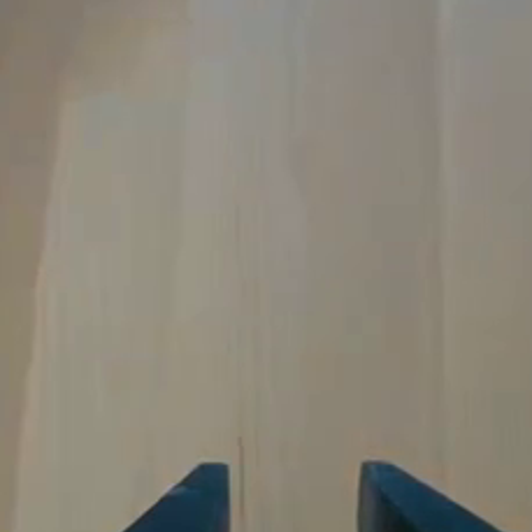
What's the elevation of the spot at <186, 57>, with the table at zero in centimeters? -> 0.0 cm
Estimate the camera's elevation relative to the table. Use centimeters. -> 24.4 cm
